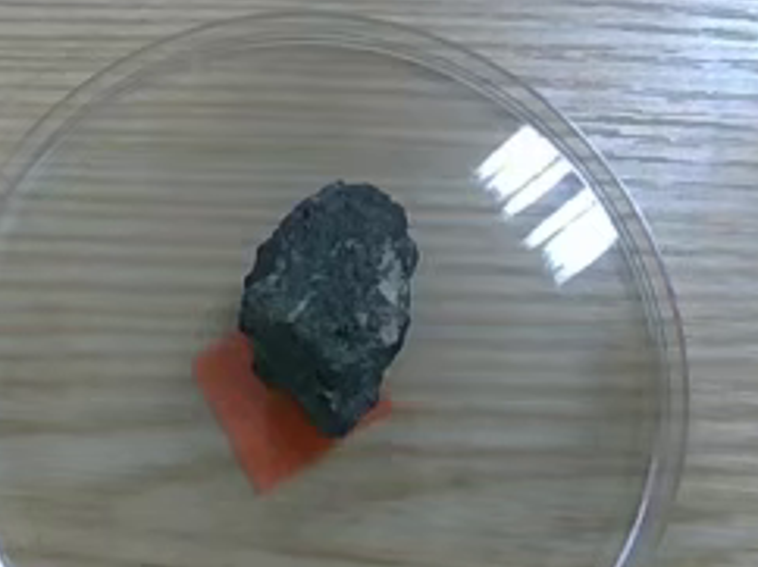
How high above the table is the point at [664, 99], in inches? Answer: It's 0.0 inches up.
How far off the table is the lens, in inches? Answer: It's 6.4 inches up.
